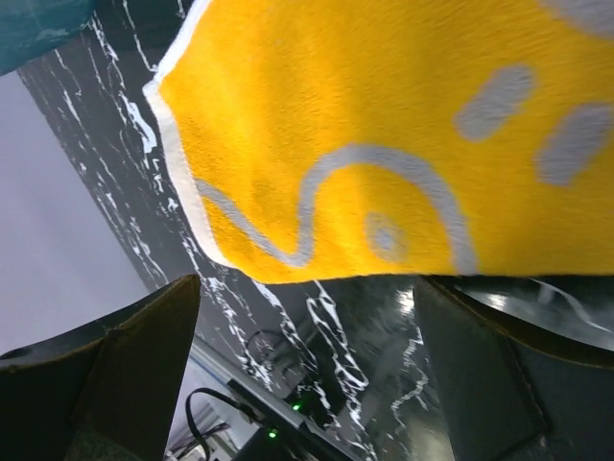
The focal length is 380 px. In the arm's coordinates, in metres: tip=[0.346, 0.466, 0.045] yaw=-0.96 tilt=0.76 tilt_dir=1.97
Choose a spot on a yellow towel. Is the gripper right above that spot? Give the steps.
Yellow towel: pixel (346, 138)
Spot straight below the gripper: (334, 260)
Gap right in the image ≈ 0.001 m
Gap up in the image ≈ 0.055 m
Image right, in the arm's axes = (cos(yaw), sin(yaw)) = (cos(-0.96), sin(-0.96)) = (0.574, -0.819)
Image up, in the arm's axes = (-sin(yaw), cos(yaw)) = (0.819, 0.574)
Move = gap right × image right + gap up × image up = 0.001 × (0.574, -0.819) + 0.055 × (0.819, 0.574) = (0.046, 0.031) m
New position = tip + move = (0.346, 0.466) + (0.046, 0.031) = (0.392, 0.497) m
Length of the move = √(0.046² + 0.031²) = 0.055 m
Lined up (within 0.02 m)? 0.055 ≥ 0.02, so no
